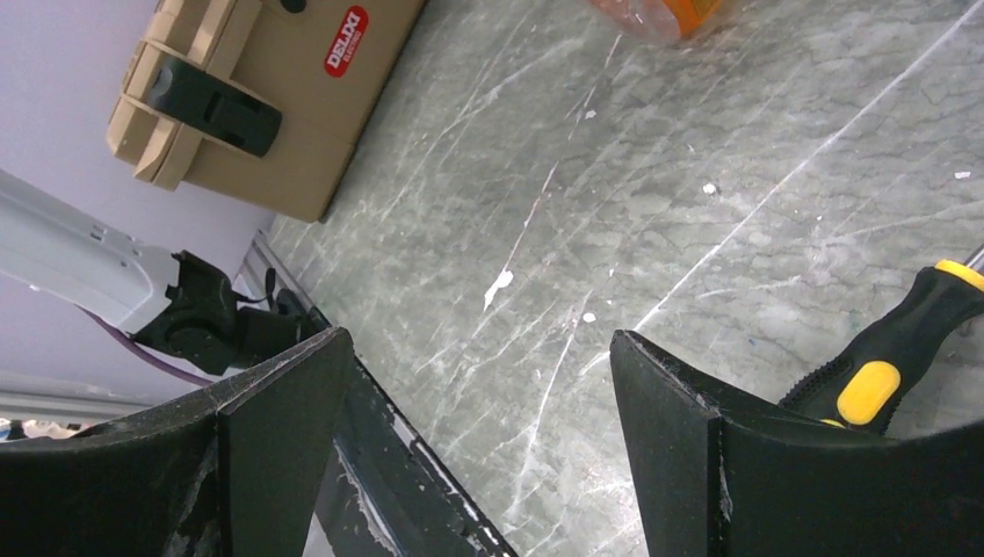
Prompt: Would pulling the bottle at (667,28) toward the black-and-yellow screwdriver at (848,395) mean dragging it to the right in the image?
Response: yes

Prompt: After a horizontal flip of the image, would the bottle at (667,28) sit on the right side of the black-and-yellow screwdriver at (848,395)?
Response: yes

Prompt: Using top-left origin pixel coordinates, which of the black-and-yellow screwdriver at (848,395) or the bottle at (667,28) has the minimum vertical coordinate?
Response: the bottle

